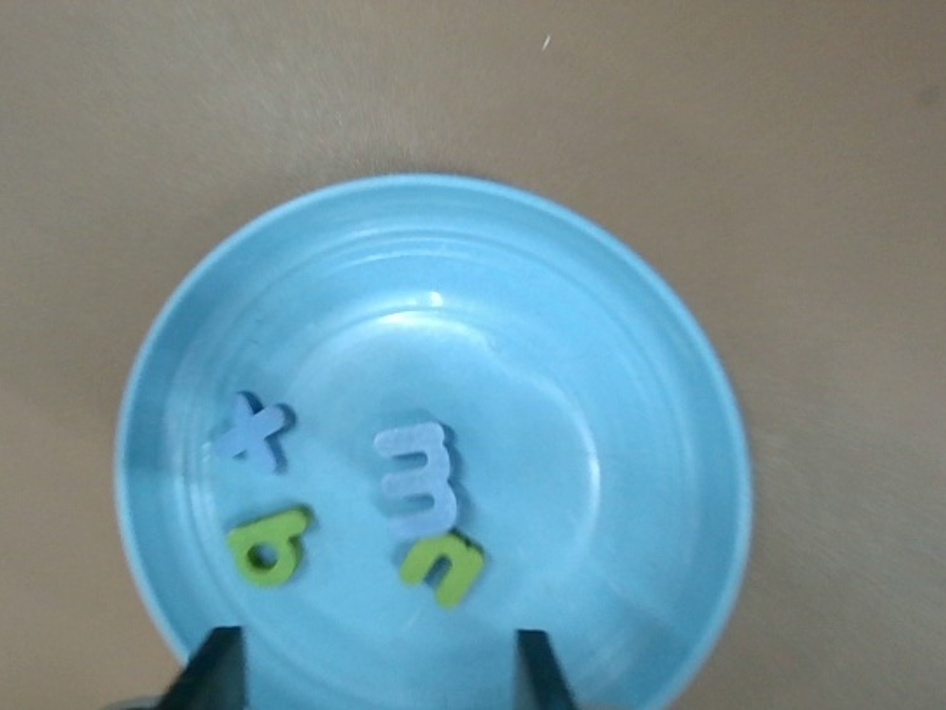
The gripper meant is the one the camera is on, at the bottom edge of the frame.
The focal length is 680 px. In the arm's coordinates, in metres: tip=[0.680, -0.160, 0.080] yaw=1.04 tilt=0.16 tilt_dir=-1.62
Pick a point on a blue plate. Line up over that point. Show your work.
Blue plate: at (397, 301)
Going straight down, the gripper lands at: (417, 576)
Offset right in the picture ~ -0.004 m
Offset up in the picture ~ 0.092 m
Picture right, in the arm's axes = (cos(yaw), sin(yaw)) = (cos(1.04), sin(1.04)) = (0.506, 0.862)
Picture up, in the arm's axes = (-sin(yaw), cos(yaw)) = (-0.862, 0.506)
Move = offset right * picture right + offset up * picture up = -0.004 * (0.506, 0.862) + 0.092 * (-0.862, 0.506) = (-0.081, 0.043) m
Goal = tip + move = (0.680, -0.160) + (-0.081, 0.043) = (0.599, -0.117) m
Length of the move = sqrt((-0.081)**2 + 0.043**2) = 0.092 m
Lined up before moving (within 0.02 m)? 0.092 >= 0.02, so no
